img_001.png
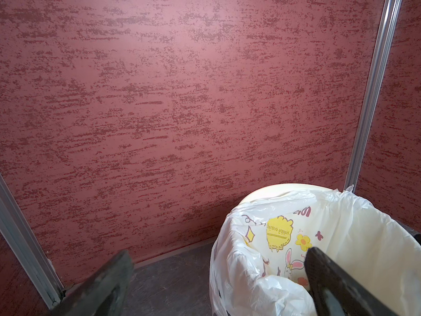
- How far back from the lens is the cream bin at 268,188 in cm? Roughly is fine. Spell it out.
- Thirty-eight centimetres
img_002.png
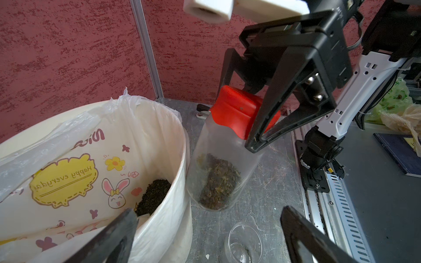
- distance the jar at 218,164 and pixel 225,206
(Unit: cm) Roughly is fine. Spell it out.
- Five centimetres
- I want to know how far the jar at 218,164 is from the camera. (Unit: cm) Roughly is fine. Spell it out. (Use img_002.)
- Fifteen centimetres
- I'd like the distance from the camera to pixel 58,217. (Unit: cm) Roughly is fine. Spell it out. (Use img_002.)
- Twenty-one centimetres
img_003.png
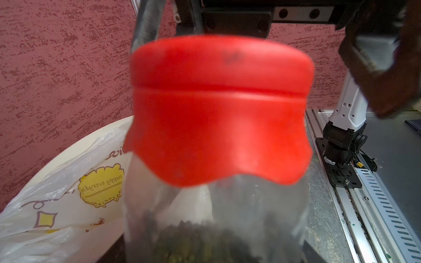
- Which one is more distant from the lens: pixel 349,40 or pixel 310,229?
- Pixel 310,229
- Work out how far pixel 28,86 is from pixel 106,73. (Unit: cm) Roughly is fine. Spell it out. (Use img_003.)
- Twenty-two centimetres
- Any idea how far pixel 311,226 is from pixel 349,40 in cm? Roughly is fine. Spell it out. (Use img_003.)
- Forty-three centimetres
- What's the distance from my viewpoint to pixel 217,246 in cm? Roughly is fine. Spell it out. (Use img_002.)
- Thirty-six centimetres
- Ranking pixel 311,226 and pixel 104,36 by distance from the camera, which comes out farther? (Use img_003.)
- Pixel 104,36
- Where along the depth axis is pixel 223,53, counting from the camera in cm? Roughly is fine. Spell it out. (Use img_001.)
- Forty-seven centimetres
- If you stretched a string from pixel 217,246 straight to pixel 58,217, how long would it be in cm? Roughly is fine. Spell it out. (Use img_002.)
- Thirty-two centimetres
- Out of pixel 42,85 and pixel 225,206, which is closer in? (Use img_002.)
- Pixel 225,206
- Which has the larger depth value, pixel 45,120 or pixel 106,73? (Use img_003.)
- Pixel 106,73
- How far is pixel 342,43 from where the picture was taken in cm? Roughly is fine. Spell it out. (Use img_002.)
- Ten centimetres
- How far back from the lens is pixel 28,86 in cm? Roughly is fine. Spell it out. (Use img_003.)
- Thirty-seven centimetres
